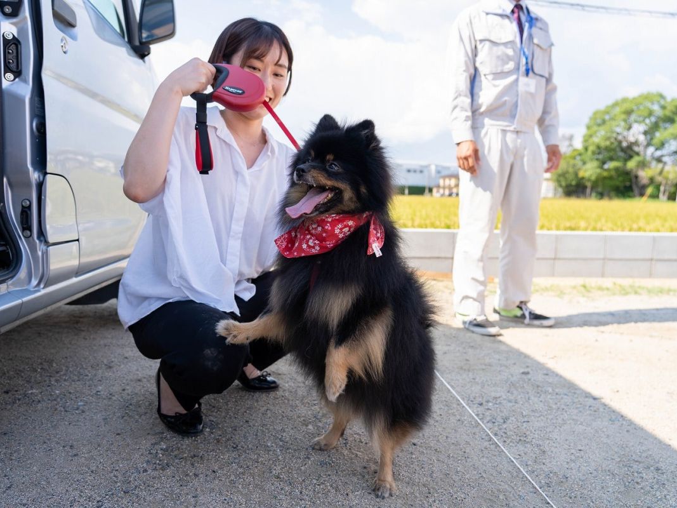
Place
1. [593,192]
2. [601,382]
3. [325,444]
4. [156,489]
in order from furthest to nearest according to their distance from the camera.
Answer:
[593,192] → [601,382] → [325,444] → [156,489]

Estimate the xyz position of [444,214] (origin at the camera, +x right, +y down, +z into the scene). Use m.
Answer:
(1.76, -0.65, 8.57)

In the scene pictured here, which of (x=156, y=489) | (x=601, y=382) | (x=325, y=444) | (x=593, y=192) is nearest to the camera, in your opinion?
(x=156, y=489)

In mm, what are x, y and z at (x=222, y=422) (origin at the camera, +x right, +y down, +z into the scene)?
(-548, 795, 2416)

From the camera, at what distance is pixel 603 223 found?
8383mm

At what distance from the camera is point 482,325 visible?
13.4 feet

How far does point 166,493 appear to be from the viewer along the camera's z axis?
1819mm

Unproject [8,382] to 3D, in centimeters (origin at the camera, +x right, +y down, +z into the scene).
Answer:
(-172, 67, 265)

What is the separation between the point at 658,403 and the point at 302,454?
6.85 feet

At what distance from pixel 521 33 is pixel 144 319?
12.1ft

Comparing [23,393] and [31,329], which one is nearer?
[23,393]

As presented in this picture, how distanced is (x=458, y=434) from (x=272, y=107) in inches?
69.8

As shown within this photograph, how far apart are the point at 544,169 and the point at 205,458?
3.56m

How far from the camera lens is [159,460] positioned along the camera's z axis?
203 cm

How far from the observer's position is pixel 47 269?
2030 mm

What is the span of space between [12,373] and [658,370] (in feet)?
13.0

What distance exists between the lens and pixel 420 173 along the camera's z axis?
68.2 ft

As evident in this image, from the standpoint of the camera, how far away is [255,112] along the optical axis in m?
2.29

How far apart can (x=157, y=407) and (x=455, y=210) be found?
799cm

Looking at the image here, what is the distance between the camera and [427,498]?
196 centimetres

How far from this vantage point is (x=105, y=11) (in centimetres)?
290

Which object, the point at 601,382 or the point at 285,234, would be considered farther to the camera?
the point at 601,382

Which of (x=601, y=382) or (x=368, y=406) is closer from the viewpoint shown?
(x=368, y=406)
